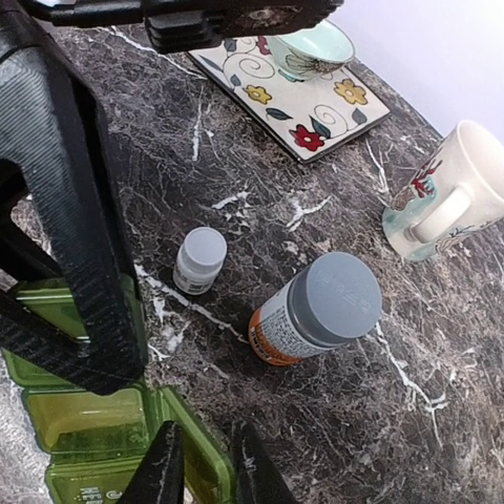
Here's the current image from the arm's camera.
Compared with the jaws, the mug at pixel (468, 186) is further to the right in the image.
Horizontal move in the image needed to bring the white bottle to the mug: right.
